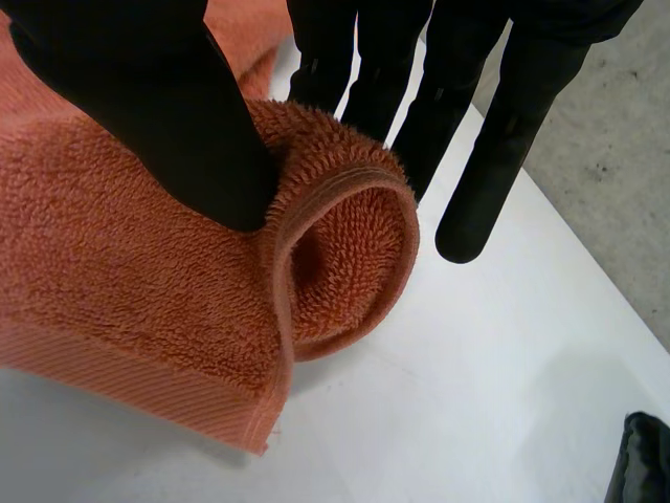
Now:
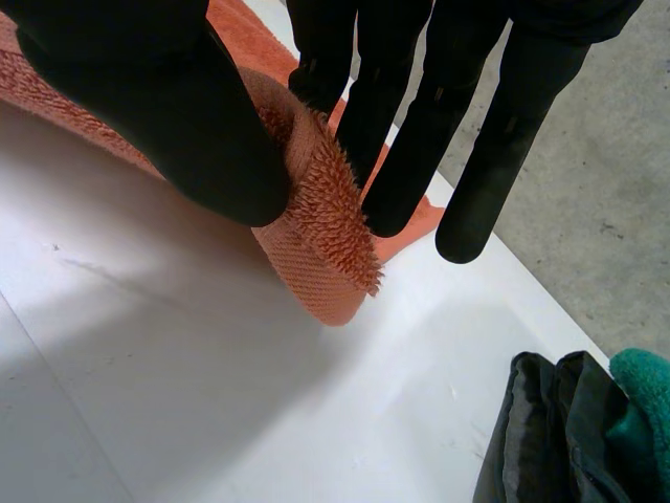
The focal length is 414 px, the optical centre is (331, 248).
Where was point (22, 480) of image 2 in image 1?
[288, 472]
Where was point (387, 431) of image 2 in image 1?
[518, 472]
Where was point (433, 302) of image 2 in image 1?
[553, 351]
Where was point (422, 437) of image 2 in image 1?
[546, 482]
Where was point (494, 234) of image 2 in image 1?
[606, 277]
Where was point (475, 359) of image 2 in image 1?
[591, 413]
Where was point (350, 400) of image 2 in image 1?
[488, 440]
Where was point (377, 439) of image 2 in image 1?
[510, 478]
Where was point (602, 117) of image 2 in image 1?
out of view
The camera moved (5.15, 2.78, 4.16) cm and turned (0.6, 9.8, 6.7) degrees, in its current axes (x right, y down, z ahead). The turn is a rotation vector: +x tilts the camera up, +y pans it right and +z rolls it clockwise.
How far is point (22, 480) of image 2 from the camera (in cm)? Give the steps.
In image 1: (288, 472)
Lens distortion: small
Corrected for the turn = (288, 472) rotated by (-0.6, -9.8, -6.7) degrees = (242, 492)
Shift in x = 242 - 22 = 220 px
Pixels from centre = 242 - 331 = -89 px
Depth = (focal length * move right - pixels from centre * move ahead) / shift = (414 * 5.15 - (-89) * 4.16) / 220 = (2132.1 - (-370.24)) / 220 = 2502.34 / 220 = 11.4 cm
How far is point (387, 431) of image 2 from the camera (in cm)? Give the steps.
In image 1: (518, 472)
Lens distortion: small
Corrected for the turn = (518, 472) rotated by (-0.6, -9.8, -6.7) degrees = (462, 445)
Shift in x = 462 - 387 = 75 px
Pixels from centre = 462 - 331 = 131 px
Depth = (focal length * move right - pixels from centre * move ahead) / shift = (414 * 5.15 - 131 * 4.16) / 75 = (2132.1 - 544.96) / 75 = 1587.14 / 75 = 21.2 cm
